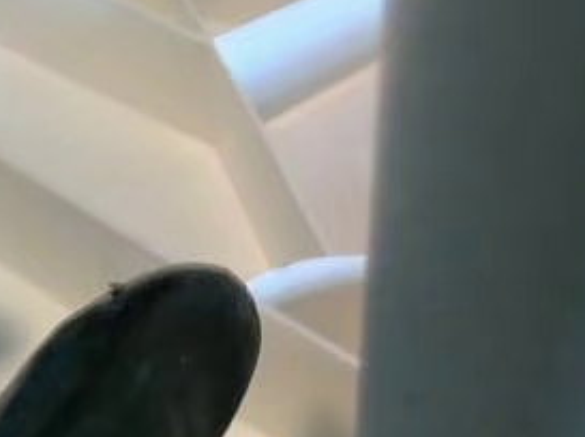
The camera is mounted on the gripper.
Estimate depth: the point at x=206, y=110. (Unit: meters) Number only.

0.229

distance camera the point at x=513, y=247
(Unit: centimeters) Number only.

4.9

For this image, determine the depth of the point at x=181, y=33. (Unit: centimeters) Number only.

24.1

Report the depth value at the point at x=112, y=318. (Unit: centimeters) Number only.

7.8

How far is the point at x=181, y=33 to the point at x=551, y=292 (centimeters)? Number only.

20.3

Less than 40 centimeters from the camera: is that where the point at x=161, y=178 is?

yes

